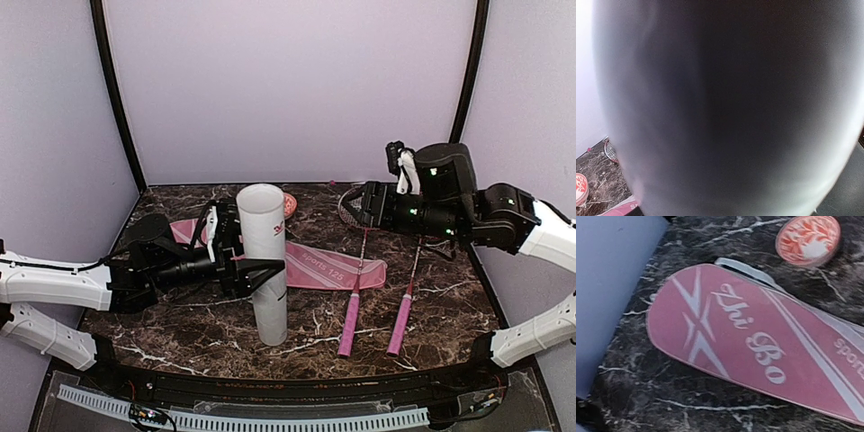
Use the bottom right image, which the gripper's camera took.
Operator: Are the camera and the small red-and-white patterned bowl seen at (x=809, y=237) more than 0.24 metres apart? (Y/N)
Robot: Y
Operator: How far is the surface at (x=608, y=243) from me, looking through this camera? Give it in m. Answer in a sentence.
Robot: I'd say 0.794 metres.
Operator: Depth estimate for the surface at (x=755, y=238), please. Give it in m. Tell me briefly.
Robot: 0.627 metres from the camera.
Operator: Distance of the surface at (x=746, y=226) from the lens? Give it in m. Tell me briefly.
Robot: 0.666 metres from the camera.
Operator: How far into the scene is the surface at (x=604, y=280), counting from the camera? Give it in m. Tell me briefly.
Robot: Around 0.797 metres.
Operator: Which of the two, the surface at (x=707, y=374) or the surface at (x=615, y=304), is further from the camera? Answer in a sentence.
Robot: The surface at (x=615, y=304) is further away.
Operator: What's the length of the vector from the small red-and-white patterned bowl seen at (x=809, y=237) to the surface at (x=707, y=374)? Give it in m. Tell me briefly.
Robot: Around 0.314 metres, point to point.
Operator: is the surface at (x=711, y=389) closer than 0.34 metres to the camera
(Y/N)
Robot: N
